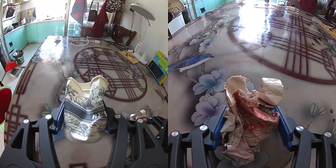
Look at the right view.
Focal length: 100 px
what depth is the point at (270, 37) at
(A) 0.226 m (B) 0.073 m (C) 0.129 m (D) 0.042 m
A
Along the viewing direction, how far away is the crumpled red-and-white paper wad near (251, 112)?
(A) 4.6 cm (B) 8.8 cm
B
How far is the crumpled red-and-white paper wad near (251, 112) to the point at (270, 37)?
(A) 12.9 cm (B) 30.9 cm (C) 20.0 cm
C
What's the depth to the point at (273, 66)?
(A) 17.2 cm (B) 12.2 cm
A
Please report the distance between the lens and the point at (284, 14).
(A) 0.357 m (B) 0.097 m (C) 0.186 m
A
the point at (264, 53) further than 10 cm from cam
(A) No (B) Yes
B
